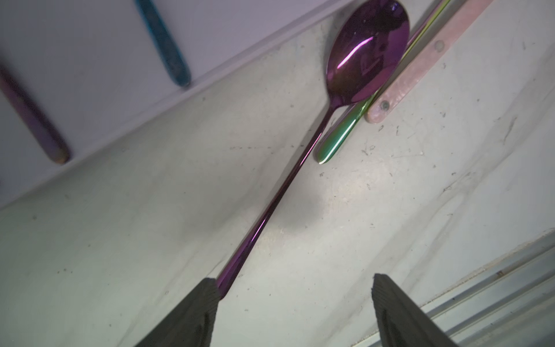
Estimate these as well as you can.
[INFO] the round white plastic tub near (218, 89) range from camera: Round white plastic tub not found.
[INFO] the point at (350, 142) depth from viewpoint: 12.9 cm.
[INFO] loose purple spoon pixel: (368, 51)
[INFO] range to the point at (334, 151): 12.6 cm.
